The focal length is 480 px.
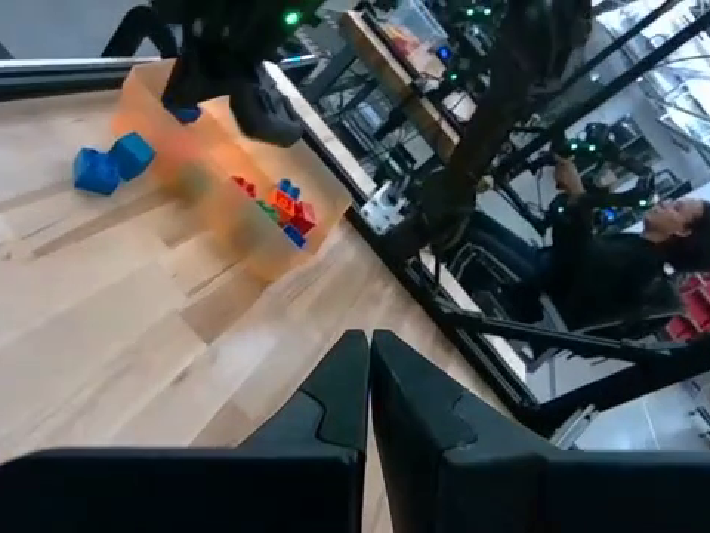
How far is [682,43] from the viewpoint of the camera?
149.7cm

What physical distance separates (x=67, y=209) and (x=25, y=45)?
174.2 cm

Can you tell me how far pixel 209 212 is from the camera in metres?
0.489

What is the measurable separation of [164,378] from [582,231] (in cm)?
184.3

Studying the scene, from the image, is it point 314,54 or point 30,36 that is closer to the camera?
point 30,36

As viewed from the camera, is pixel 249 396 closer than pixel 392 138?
Yes

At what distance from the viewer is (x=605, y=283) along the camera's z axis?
1861 mm

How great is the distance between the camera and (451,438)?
61 millimetres

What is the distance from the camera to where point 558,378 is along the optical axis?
3.365 metres

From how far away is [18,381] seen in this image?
11.28 inches

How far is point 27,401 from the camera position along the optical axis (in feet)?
0.932

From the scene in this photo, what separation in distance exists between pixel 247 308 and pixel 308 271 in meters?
0.128

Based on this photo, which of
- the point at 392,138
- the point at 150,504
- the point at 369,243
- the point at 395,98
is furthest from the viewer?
the point at 392,138

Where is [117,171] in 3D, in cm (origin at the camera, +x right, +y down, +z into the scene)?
(-21.2, -8.5, 41.5)

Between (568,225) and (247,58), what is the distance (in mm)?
1818

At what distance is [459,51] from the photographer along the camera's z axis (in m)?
1.936

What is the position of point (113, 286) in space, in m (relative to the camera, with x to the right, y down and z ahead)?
(-0.194, 0.016, 0.373)

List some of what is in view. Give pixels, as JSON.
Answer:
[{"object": "person", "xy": [633, 242]}]
